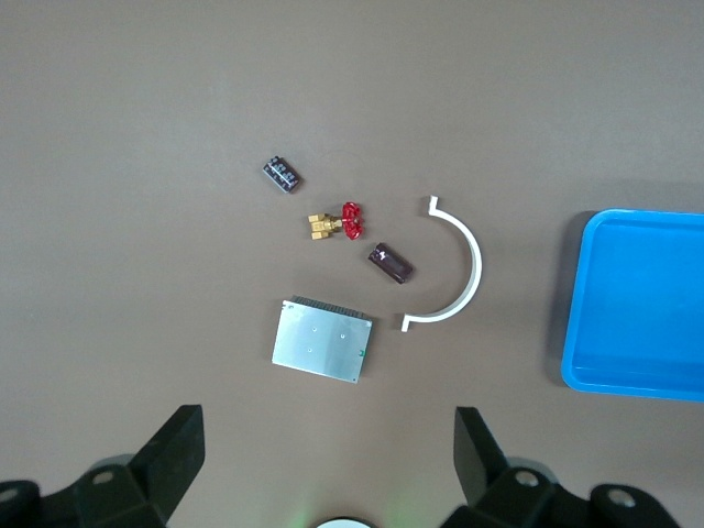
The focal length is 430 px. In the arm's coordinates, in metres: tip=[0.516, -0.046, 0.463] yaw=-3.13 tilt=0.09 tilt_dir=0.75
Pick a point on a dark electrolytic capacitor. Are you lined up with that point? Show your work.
Dark electrolytic capacitor: at (385, 257)
Spot straight below the gripper: (369, 264)
Error right in the picture ≈ 0.024 m
Error up in the picture ≈ 0.013 m
Picture right, in the arm's axes = (cos(yaw), sin(yaw)) = (cos(-3.13), sin(-3.13)) = (-1.000, -0.012)
Picture up, in the arm's axes = (-sin(yaw), cos(yaw)) = (0.012, -1.000)
Move = error right × picture right + error up × picture up = 0.024 × (-1.000, -0.012) + 0.013 × (0.012, -1.000) = (-0.024, -0.013) m
New position = tip + move = (0.516, -0.046) + (-0.024, -0.013) = (0.492, -0.059) m
Distance to move = √((-0.024)² + (-0.013)²) = 0.027 m
Lined up (within 0.02 m)? 0.027 ≥ 0.02, so no
